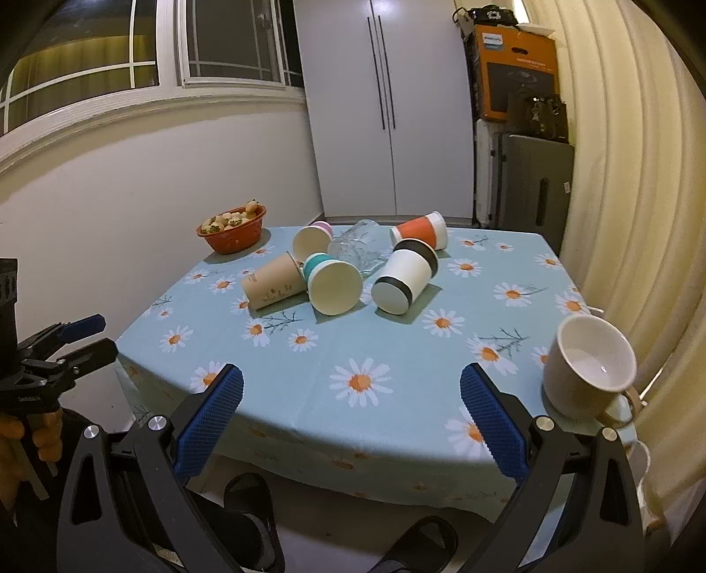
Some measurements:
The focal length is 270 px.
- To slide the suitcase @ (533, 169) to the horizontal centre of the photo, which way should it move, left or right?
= left
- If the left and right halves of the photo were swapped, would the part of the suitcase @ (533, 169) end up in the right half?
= no
